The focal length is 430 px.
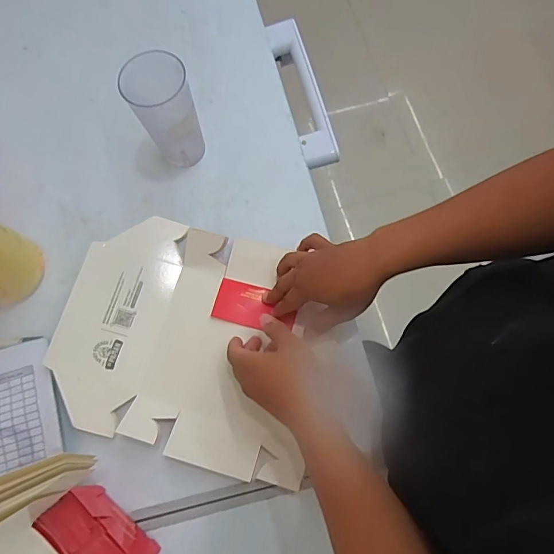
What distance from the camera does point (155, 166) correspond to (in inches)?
24.94

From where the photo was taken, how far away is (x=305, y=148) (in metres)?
0.657

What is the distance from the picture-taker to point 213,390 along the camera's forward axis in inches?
21.30

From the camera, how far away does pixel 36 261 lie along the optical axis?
58.6 centimetres

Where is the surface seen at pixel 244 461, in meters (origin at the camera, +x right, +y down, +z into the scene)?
(-0.039, 0.217, 0.500)

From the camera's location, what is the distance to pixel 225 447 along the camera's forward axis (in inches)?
20.00

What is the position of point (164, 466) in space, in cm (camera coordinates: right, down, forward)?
(-13.7, 23.0, 51.6)

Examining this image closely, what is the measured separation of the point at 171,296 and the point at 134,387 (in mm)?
125

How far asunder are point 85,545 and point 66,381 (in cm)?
18.7

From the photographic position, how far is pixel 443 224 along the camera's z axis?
41.9cm

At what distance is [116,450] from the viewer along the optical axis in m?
0.520

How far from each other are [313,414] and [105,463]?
27.2cm

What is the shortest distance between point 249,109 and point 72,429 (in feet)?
1.695

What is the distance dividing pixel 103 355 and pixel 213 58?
1.626 feet

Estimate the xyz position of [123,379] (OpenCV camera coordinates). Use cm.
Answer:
(-19.5, 13.1, 54.0)

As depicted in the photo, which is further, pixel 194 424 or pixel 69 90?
pixel 69 90

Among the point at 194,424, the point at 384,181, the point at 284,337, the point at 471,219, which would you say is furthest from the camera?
the point at 384,181

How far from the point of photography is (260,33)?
71.7 centimetres

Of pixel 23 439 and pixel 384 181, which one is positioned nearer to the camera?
pixel 23 439

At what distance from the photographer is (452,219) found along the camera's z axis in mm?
414

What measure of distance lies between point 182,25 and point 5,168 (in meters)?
0.369

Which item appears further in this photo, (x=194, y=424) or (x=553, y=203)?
(x=194, y=424)

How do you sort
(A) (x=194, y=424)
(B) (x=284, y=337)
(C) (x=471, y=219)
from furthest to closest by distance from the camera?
(A) (x=194, y=424) > (B) (x=284, y=337) > (C) (x=471, y=219)
